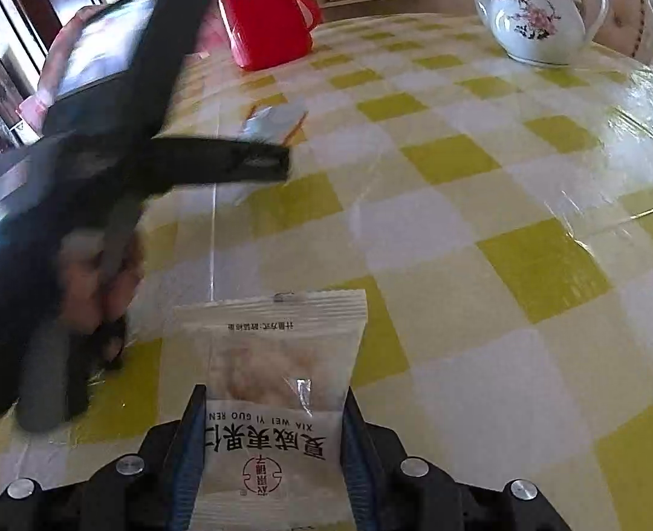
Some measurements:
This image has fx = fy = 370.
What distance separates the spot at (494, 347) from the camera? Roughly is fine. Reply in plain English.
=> Close to 14cm.
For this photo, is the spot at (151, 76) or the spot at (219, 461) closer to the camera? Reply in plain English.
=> The spot at (219, 461), it seems.
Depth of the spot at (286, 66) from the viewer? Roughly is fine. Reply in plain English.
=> Around 53cm.
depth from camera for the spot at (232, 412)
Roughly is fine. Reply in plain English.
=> Estimated at 10cm.
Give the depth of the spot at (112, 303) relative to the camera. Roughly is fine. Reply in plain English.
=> Maybe 14cm.
